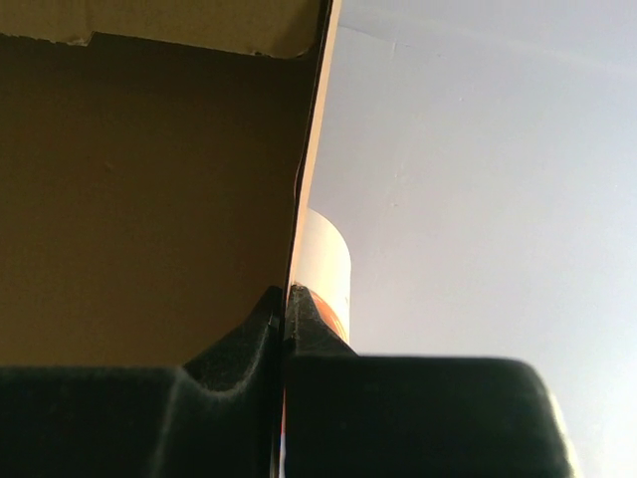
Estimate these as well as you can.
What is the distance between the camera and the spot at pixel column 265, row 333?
0.097 metres
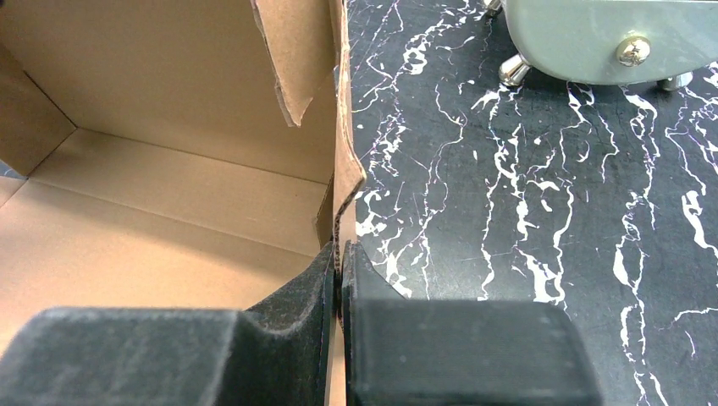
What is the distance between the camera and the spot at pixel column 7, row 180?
0.284 metres
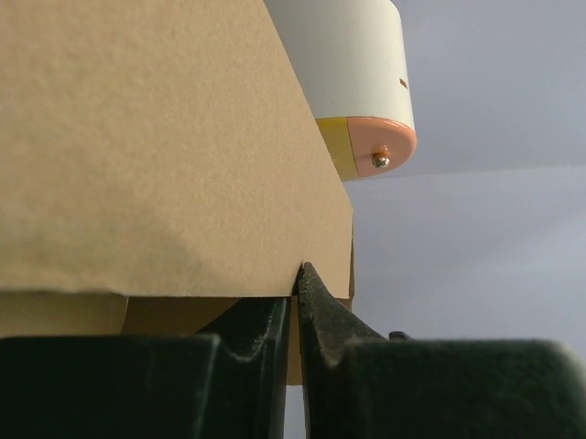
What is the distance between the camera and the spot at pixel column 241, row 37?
0.097 metres
